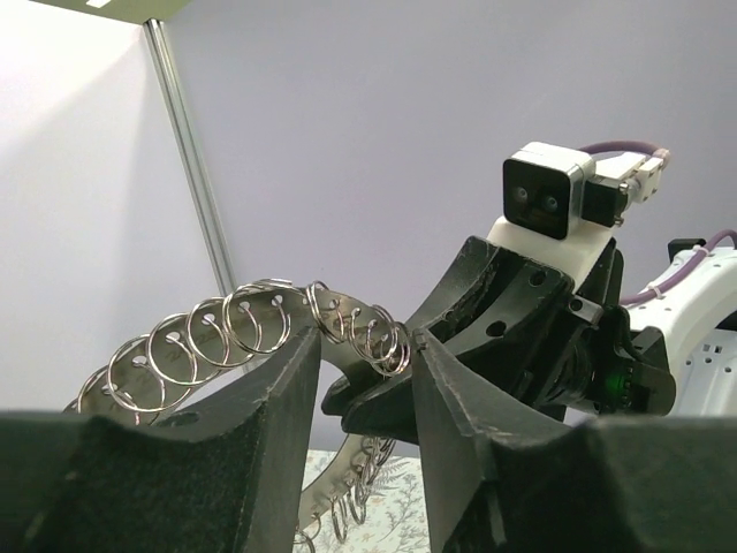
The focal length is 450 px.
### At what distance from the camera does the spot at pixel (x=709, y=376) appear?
about 43.5 cm

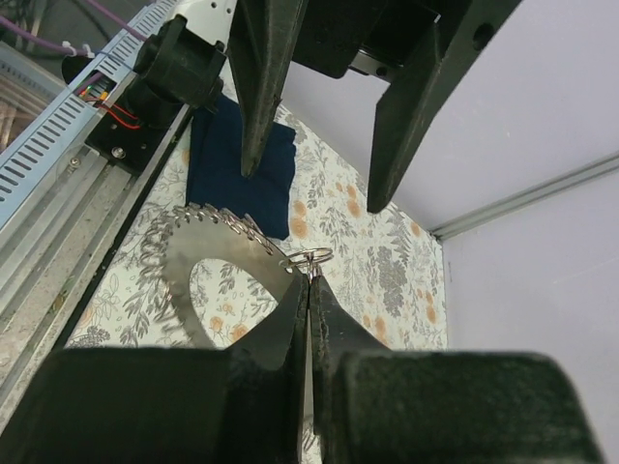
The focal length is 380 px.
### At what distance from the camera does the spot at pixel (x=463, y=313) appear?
about 89.5 cm

